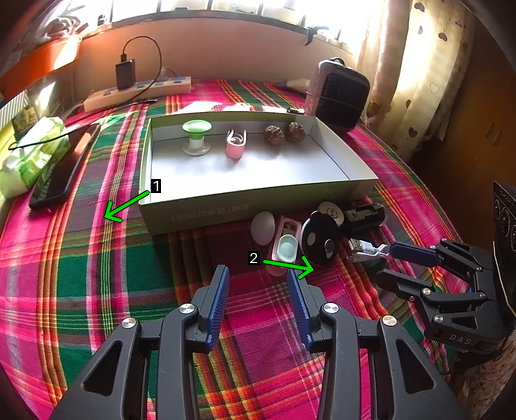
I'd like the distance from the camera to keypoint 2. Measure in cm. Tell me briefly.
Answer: 15.4 cm, roughly.
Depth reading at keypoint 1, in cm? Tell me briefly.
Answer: Keypoint 1 sits about 14.2 cm away.
